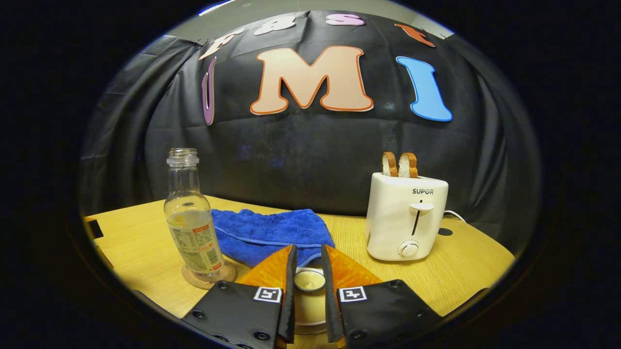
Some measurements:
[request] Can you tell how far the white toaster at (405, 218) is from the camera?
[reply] 0.199 m
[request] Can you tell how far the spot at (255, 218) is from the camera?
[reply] 0.355 m
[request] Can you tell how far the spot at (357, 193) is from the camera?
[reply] 0.456 m
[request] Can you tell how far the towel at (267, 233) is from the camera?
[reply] 0.275 m
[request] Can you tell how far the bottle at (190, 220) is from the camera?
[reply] 0.126 m
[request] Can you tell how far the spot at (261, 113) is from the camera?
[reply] 0.444 m
